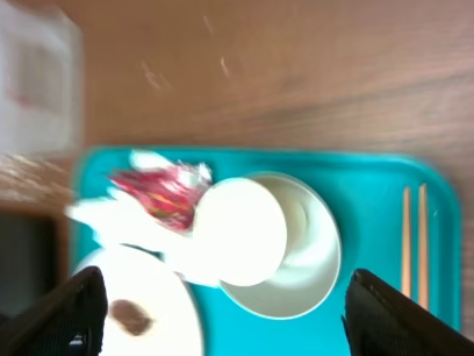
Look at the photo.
closer object to fingertips the white cup located at x=239, y=232 vs the small bowl located at x=313, y=255:
The white cup.
